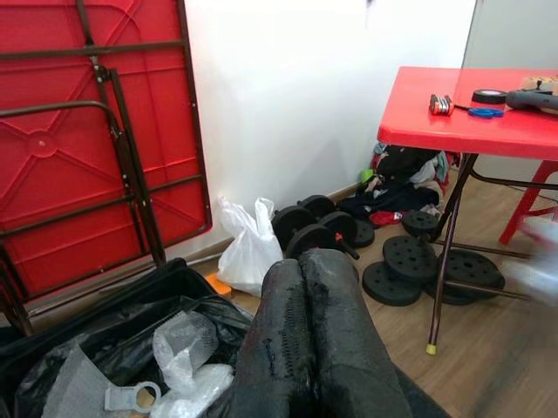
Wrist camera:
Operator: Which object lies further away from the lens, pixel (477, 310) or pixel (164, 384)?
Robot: pixel (477, 310)
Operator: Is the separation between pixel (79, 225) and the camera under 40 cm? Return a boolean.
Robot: False
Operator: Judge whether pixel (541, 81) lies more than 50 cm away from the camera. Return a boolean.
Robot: True
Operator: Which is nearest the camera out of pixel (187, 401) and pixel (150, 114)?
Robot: pixel (187, 401)
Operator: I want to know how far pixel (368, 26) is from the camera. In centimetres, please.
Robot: 152.8
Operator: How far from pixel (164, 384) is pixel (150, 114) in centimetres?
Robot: 71.9
